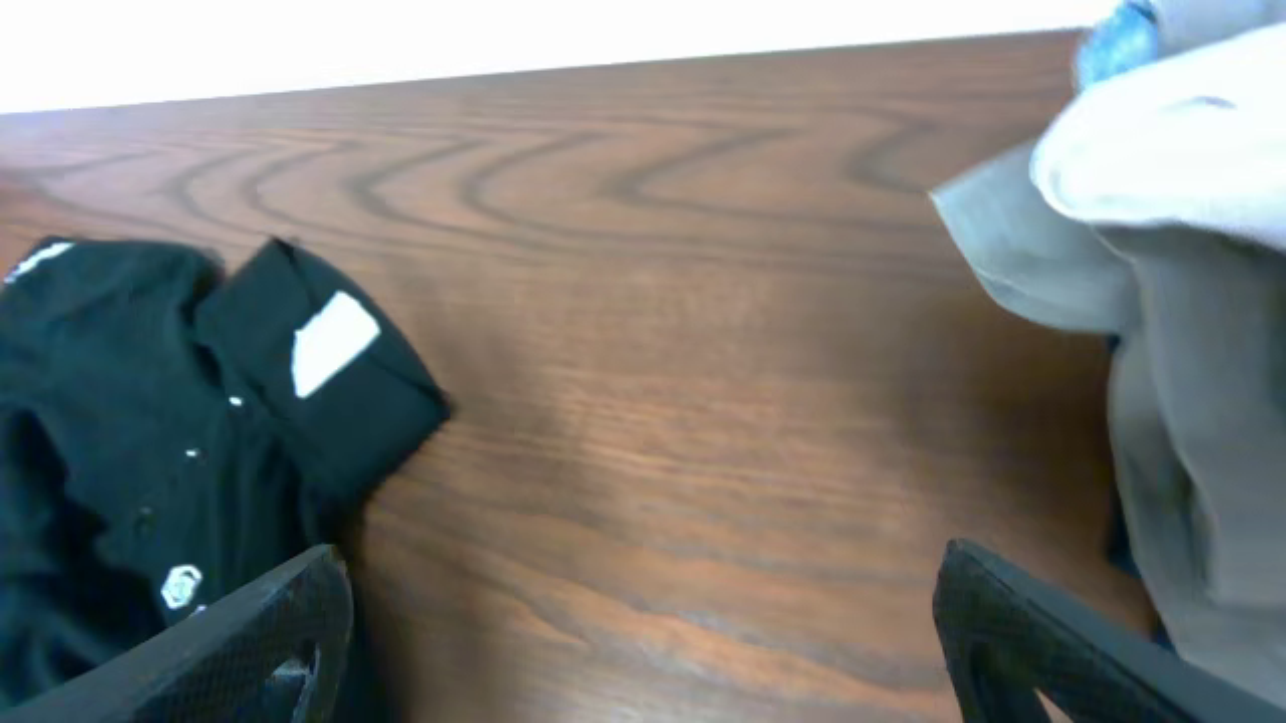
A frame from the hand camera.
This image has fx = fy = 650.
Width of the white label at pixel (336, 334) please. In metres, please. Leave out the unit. 0.055
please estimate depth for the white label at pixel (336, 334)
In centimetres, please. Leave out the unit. 38.8
